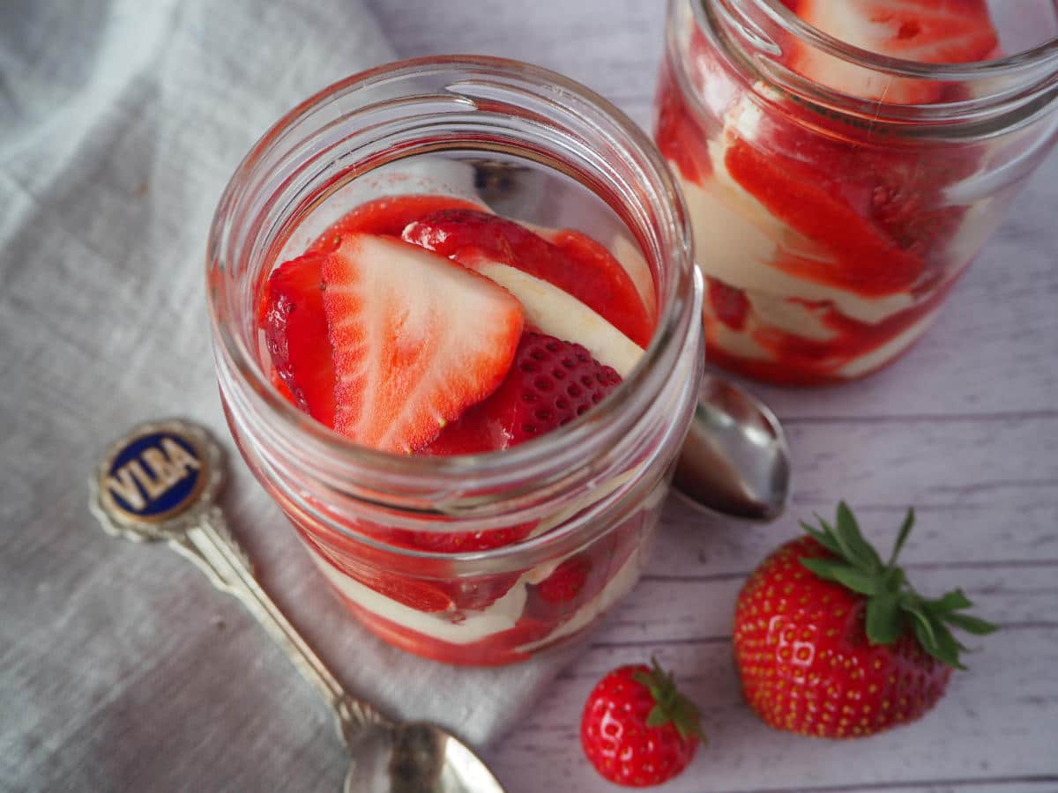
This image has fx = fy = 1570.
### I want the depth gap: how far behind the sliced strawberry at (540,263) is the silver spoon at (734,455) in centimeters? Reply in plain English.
Measured from the camera, the silver spoon at (734,455) sits behind the sliced strawberry at (540,263) by 4.4 centimeters.

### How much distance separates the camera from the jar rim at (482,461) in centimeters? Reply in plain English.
Measured from the camera, the jar rim at (482,461) is 21.3 centimeters away.

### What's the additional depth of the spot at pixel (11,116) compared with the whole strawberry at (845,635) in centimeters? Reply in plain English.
With the whole strawberry at (845,635) set to zero depth, the spot at pixel (11,116) sits at 6.1 centimeters.

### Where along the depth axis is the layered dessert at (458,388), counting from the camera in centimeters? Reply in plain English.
Measured from the camera, the layered dessert at (458,388) is 23.5 centimeters away.

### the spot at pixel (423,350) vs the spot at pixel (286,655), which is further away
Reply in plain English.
Checking the spot at pixel (423,350) against the spot at pixel (286,655), the farther from the camera turns out to be the spot at pixel (286,655).

